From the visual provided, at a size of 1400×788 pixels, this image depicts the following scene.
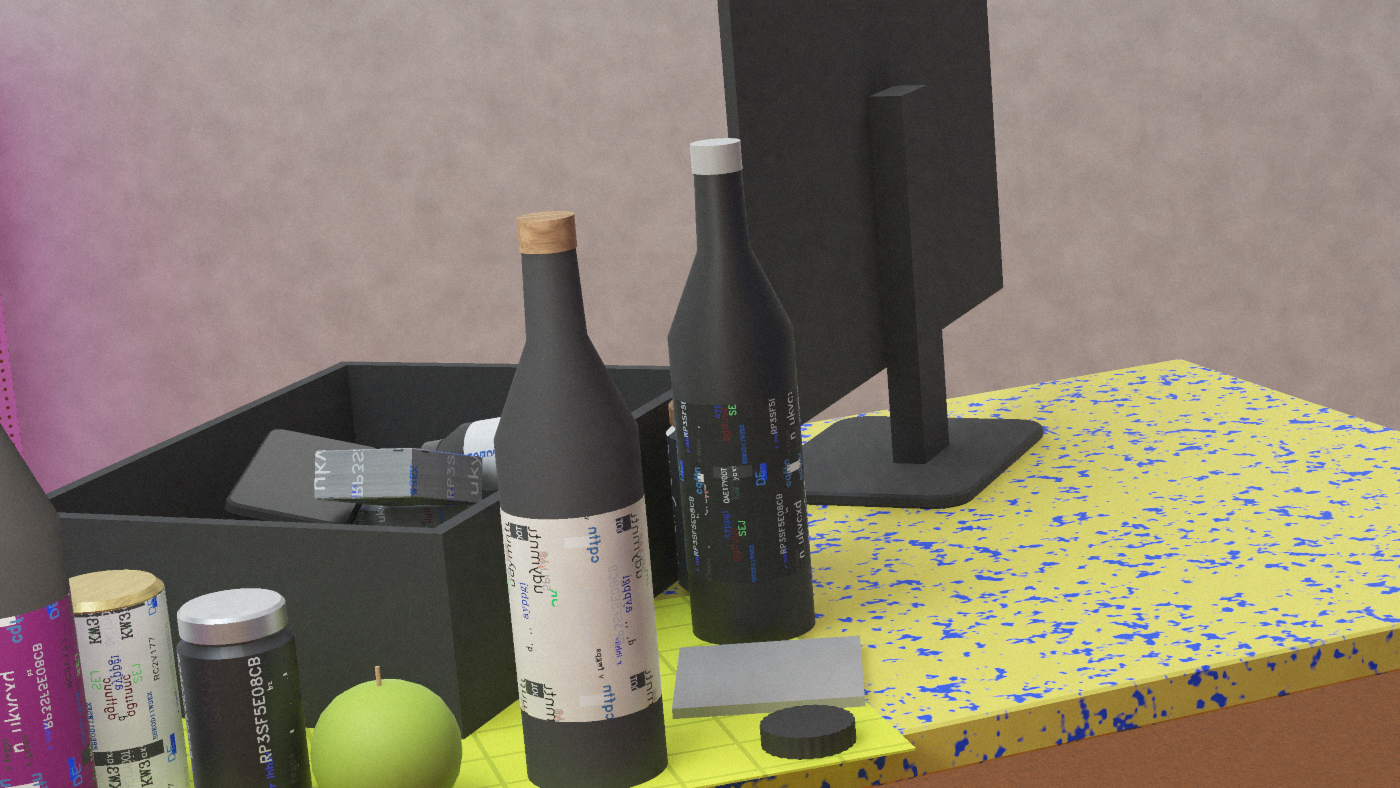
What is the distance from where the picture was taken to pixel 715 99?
4677 mm

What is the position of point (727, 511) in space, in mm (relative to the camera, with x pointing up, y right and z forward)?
(-70, 16, 1645)

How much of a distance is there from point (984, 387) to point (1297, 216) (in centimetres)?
59.9

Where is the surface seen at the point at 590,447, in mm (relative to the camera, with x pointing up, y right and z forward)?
(-27, -56, 1406)

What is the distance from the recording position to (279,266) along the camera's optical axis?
15.856 feet

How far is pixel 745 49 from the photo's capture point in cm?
175.9

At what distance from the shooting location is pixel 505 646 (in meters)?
1.586

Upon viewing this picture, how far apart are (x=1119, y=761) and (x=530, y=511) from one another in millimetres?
2728

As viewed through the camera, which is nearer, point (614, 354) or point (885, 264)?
point (885, 264)

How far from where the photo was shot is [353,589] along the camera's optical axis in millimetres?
1548

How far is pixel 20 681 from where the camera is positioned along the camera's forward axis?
1328 millimetres

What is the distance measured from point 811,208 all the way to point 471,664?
469 millimetres

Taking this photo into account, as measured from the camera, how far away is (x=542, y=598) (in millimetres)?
1426

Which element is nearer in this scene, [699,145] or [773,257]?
[699,145]

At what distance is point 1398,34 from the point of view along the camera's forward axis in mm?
4525

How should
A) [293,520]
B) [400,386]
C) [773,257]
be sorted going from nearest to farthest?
1. [293,520]
2. [773,257]
3. [400,386]

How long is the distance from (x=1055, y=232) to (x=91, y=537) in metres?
3.219
